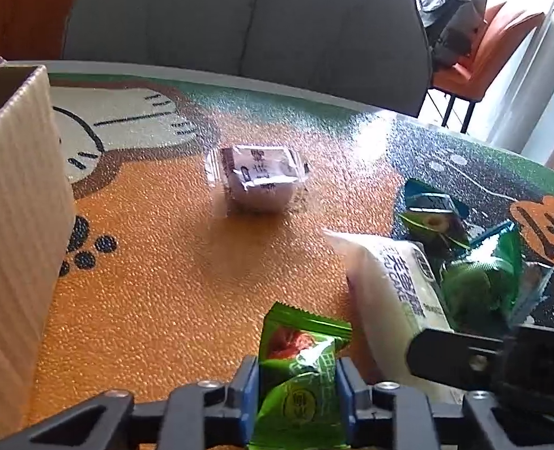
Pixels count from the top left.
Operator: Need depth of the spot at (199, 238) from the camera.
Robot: roughly 22 cm
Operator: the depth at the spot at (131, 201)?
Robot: roughly 23 cm
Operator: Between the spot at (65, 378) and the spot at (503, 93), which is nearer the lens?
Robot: the spot at (65, 378)
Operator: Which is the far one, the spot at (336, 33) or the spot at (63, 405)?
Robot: the spot at (336, 33)
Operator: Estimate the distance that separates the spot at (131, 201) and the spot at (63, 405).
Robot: roughly 12 cm
